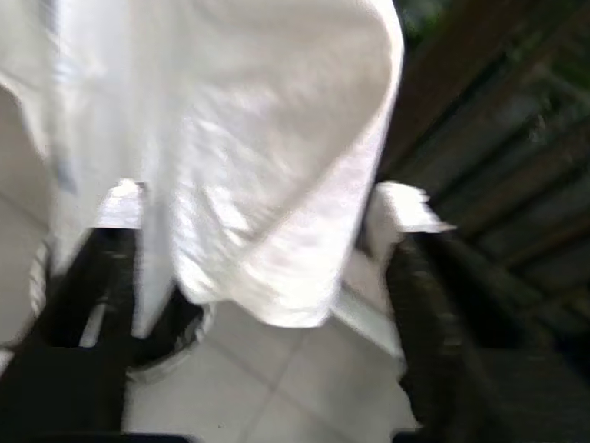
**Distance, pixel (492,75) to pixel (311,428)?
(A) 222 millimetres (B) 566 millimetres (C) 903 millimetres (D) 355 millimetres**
(C) 903 millimetres

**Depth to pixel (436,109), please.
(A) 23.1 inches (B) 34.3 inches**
(B) 34.3 inches

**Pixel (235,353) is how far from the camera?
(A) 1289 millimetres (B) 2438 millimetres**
(A) 1289 millimetres

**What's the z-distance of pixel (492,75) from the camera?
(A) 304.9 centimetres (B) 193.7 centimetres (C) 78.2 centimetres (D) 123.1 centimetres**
(C) 78.2 centimetres

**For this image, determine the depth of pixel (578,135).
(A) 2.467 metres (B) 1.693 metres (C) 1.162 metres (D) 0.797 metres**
(D) 0.797 metres

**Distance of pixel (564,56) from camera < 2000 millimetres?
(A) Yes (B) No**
(A) Yes

